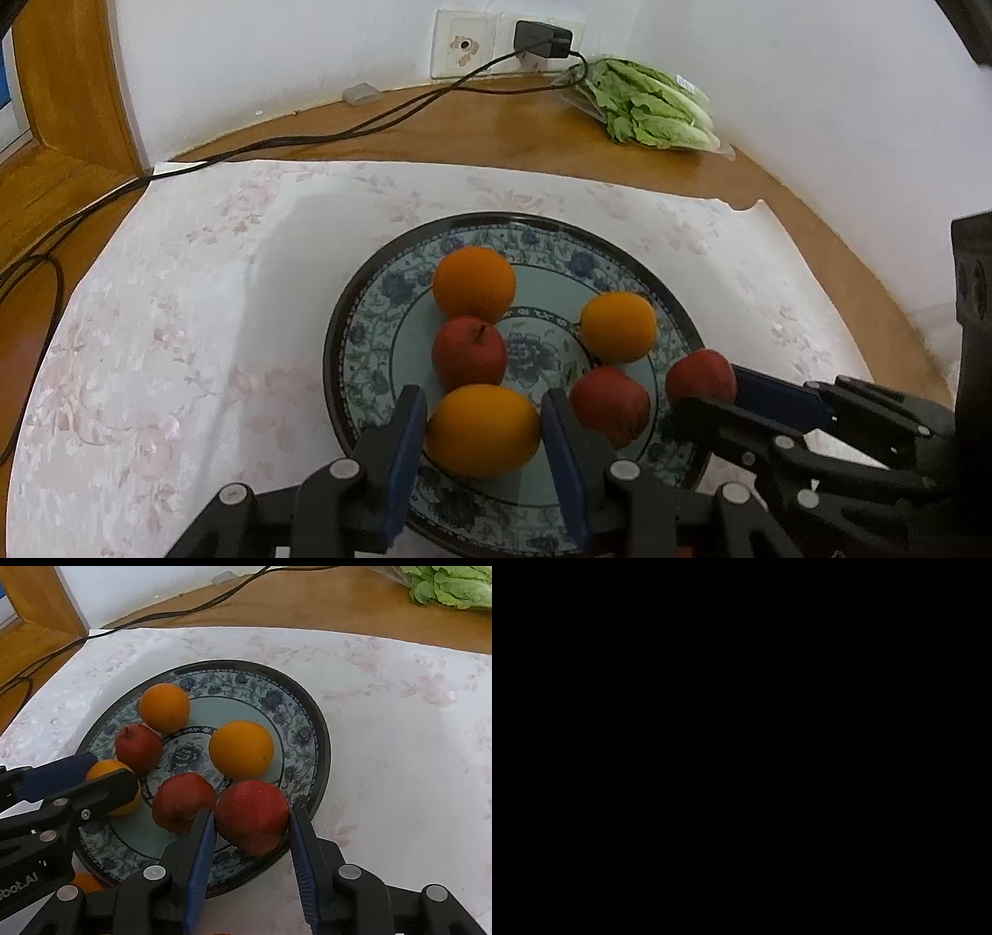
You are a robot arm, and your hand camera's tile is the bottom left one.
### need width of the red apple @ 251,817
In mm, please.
~30 millimetres

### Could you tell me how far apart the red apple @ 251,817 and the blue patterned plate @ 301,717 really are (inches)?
~3.5 inches

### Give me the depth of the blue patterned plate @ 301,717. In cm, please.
~17.9 centimetres

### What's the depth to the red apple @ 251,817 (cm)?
~10.7 centimetres

